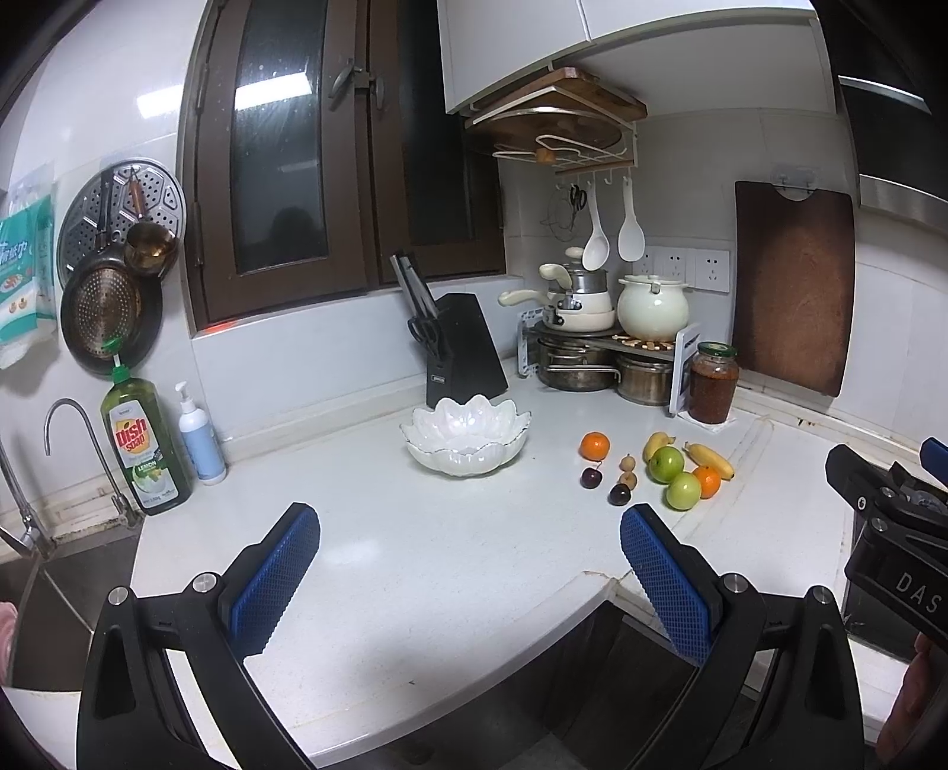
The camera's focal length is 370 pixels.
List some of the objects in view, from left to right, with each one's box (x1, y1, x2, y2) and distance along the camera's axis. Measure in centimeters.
1. white lotus bowl: [401, 395, 531, 477], 61.4 cm
2. black knife block: [426, 293, 508, 408], 73.3 cm
3. stainless steel pot: [538, 338, 619, 392], 77.5 cm
4. stainless steel pot: [565, 264, 608, 294], 74.0 cm
5. orange fruit: [579, 432, 610, 462], 52.6 cm
6. stainless steel pot: [616, 355, 673, 406], 69.7 cm
7. yellow banana: [643, 432, 675, 462], 52.5 cm
8. green apple: [648, 446, 685, 484], 44.3 cm
9. green apple: [665, 472, 702, 511], 38.8 cm
10. yellow banana: [684, 442, 735, 480], 47.6 cm
11. glass jar: [688, 342, 739, 424], 56.2 cm
12. orange fruit: [691, 466, 722, 499], 40.2 cm

